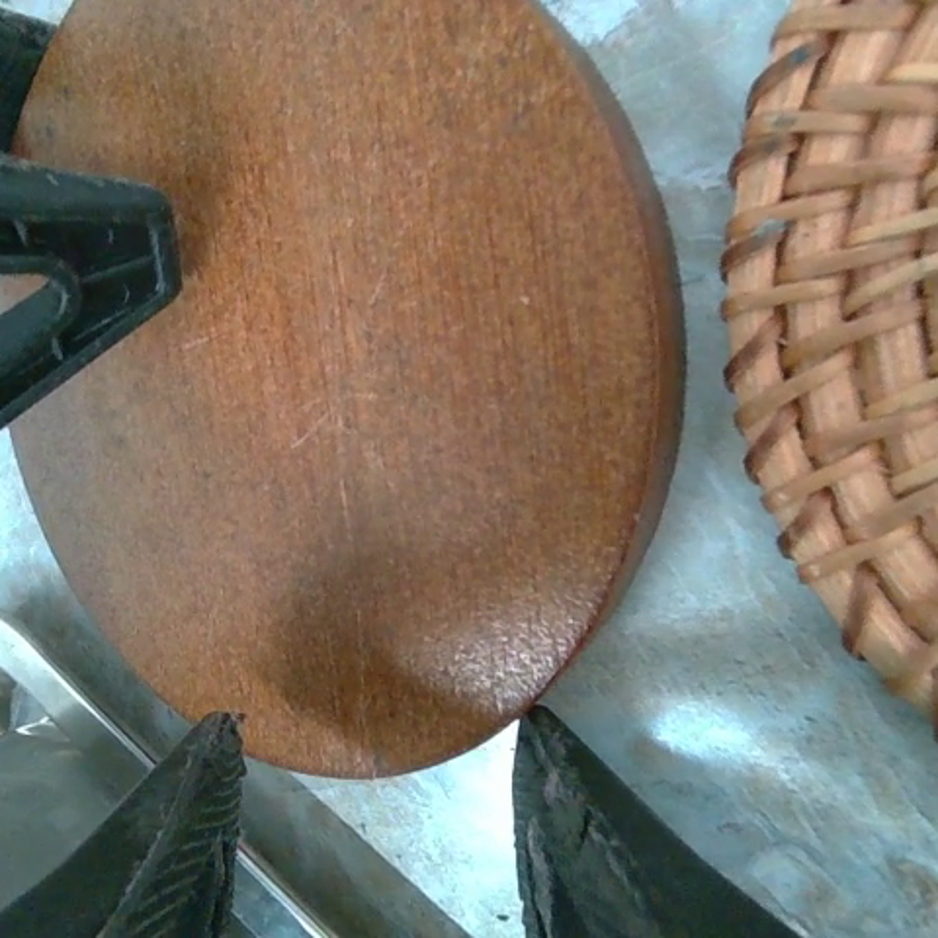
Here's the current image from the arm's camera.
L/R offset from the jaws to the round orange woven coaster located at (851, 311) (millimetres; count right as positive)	+39
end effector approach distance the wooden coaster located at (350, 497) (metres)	0.010
